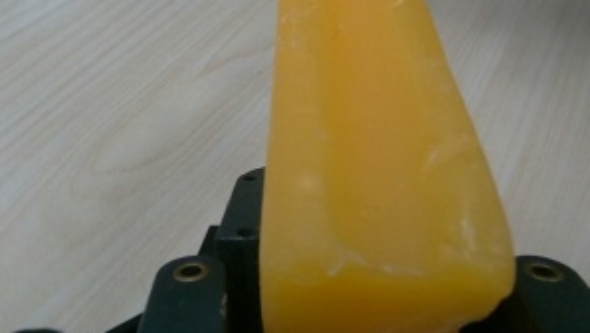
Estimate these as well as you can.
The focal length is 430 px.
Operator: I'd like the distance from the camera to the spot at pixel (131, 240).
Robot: roughly 16.3cm
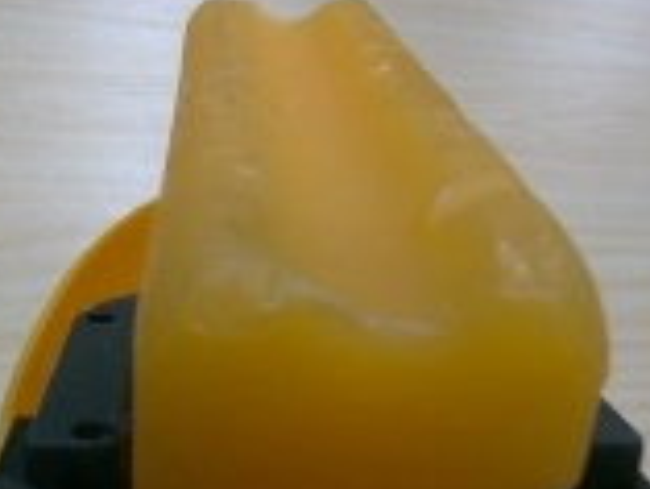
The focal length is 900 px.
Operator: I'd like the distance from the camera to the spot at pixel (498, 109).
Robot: roughly 32.4cm
